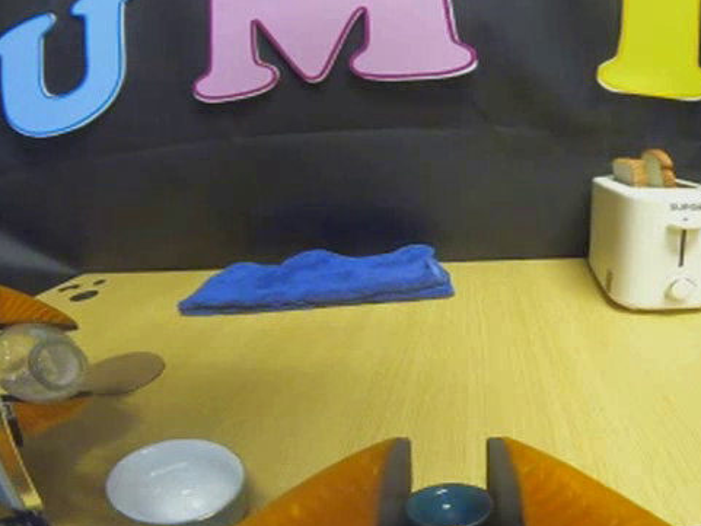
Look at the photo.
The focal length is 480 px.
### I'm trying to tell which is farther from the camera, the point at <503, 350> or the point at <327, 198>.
The point at <327, 198>

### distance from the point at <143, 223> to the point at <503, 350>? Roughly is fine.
About 638mm

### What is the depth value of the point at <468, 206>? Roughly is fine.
About 645mm

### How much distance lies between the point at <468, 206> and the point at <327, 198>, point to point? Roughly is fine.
About 206mm

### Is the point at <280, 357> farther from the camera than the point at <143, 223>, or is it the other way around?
The point at <143, 223>

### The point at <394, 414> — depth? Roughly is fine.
About 355mm

